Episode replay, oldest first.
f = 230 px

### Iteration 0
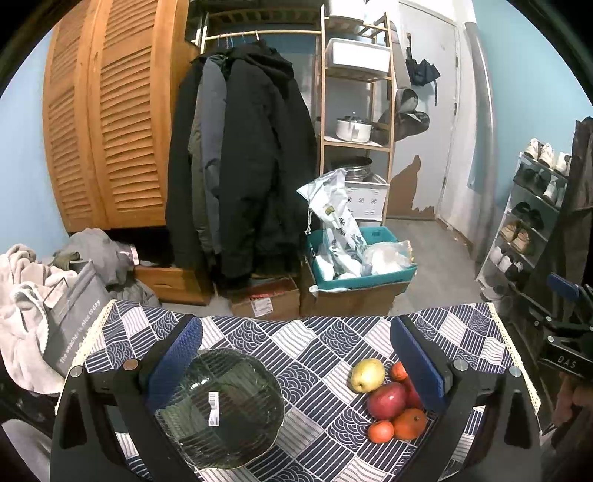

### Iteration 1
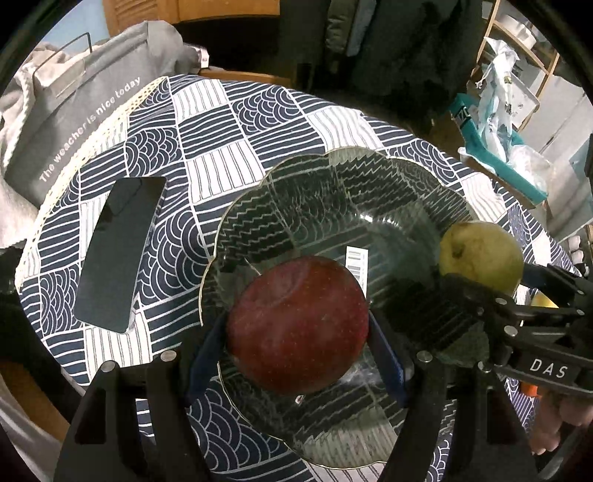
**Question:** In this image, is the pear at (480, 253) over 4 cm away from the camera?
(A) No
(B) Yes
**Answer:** B

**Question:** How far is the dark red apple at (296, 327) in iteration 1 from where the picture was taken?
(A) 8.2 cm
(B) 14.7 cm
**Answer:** A

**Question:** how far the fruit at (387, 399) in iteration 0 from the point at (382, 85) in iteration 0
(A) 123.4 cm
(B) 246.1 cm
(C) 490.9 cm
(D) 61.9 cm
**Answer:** A

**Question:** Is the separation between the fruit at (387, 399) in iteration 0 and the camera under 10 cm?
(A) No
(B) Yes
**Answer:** A

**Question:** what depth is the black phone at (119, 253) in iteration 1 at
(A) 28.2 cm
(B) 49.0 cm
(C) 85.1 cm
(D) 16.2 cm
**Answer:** D

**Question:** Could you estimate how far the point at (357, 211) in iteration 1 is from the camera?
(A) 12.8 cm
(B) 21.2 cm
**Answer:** B

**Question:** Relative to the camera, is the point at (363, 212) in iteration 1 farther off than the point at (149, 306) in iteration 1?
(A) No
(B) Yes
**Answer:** B

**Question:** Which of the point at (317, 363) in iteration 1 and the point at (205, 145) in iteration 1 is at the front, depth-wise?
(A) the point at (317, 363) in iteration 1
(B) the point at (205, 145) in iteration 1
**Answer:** A

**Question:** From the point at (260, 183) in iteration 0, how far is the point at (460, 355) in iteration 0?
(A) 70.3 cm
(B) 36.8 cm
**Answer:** A

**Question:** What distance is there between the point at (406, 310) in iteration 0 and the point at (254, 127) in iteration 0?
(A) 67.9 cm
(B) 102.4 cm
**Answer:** B

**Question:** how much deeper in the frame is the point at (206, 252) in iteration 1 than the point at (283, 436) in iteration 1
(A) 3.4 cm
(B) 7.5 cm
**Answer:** B

